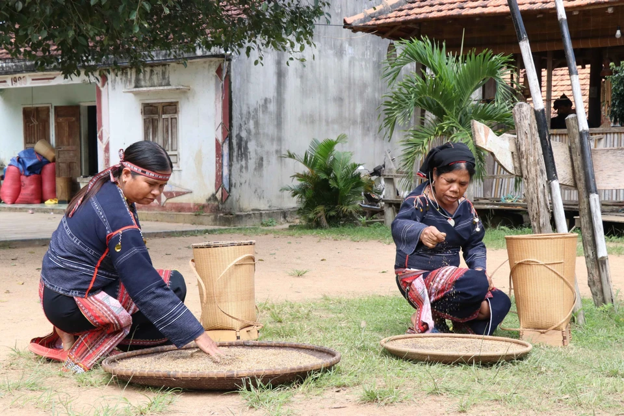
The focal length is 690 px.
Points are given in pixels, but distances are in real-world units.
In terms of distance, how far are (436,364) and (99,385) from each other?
5.25ft

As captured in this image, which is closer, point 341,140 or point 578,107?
point 578,107

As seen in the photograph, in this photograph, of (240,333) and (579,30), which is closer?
(240,333)

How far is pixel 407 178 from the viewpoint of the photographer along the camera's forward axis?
33.2 ft

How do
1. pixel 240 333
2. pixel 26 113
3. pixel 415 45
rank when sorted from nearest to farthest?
1. pixel 240 333
2. pixel 415 45
3. pixel 26 113

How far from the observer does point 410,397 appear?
9.55 feet

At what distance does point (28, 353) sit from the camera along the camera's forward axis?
380 cm

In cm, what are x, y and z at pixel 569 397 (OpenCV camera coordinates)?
(108, 79, 290)

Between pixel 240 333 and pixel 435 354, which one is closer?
pixel 435 354

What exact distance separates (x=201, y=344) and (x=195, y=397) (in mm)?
269

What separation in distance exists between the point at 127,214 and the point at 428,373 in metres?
1.61

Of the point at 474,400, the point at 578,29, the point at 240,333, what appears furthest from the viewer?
the point at 578,29

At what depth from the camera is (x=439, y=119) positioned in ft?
30.3

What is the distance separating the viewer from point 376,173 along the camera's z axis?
13773mm

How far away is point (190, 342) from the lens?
3.33 meters

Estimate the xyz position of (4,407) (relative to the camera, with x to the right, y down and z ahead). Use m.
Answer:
(-1.27, 0.82, 2.86)

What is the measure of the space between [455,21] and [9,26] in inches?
265

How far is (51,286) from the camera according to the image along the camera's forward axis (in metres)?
3.45

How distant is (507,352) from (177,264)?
16.1 ft

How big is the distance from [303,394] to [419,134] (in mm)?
6501

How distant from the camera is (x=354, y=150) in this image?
15.8 metres

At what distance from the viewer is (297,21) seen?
8.95 metres

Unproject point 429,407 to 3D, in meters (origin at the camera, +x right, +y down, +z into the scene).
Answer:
(0.48, 0.81, 2.81)
